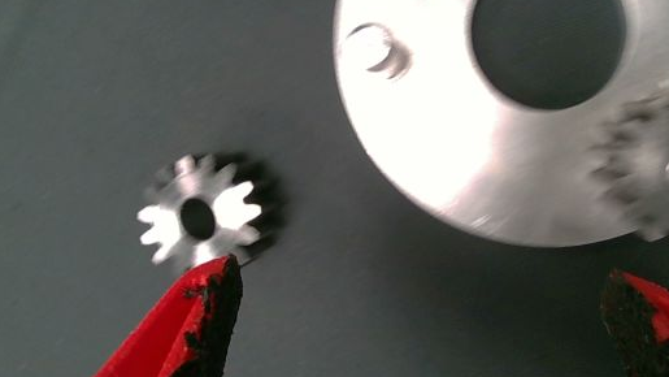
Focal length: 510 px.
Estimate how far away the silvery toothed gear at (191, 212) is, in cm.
17.3
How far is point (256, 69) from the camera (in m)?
0.18
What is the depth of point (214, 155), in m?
0.18
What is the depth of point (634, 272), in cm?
16.2
